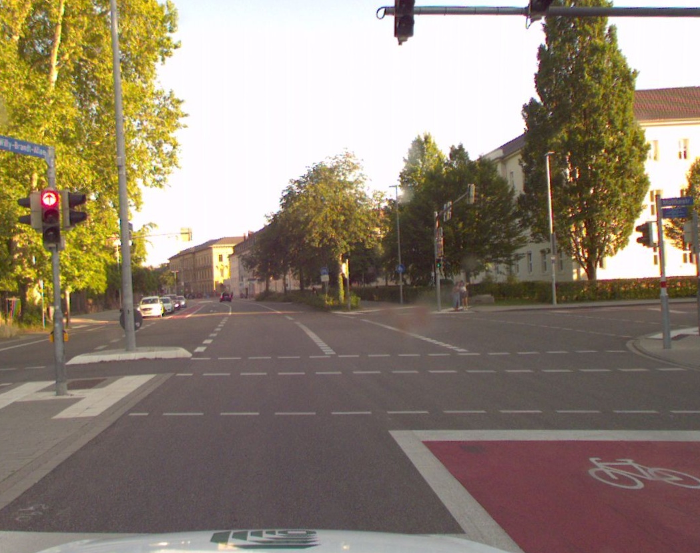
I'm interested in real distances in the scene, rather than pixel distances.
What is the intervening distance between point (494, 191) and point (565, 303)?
1052 centimetres

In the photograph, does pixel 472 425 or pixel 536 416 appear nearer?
pixel 472 425

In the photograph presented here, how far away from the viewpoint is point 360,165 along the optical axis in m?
43.8

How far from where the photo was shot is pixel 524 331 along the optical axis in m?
21.6

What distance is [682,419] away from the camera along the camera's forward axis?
7992 mm

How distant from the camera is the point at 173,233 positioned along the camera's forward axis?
4059 cm

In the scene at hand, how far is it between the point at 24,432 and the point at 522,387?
280 inches

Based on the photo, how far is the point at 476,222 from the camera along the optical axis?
1891 inches

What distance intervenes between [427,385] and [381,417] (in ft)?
9.24

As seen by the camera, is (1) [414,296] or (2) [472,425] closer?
(2) [472,425]

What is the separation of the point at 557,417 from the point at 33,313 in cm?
3375

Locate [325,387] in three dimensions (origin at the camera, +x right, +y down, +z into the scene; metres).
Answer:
(-0.46, 1.72, 10.17)

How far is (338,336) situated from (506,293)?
89.8 feet

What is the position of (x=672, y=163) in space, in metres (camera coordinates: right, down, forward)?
(24.92, -8.78, 55.97)

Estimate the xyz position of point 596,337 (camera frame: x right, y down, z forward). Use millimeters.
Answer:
(6865, 1742, 19911)

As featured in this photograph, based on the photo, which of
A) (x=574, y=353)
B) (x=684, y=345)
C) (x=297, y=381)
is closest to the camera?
(x=297, y=381)

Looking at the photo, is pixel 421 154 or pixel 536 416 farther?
pixel 421 154

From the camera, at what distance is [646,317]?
87.5 ft

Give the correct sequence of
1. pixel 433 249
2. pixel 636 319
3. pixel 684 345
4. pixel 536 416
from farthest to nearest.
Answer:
pixel 433 249 → pixel 636 319 → pixel 684 345 → pixel 536 416

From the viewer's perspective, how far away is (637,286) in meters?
39.9

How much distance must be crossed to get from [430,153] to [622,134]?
18163 mm

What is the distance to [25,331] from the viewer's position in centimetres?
2979

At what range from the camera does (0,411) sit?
8.30m
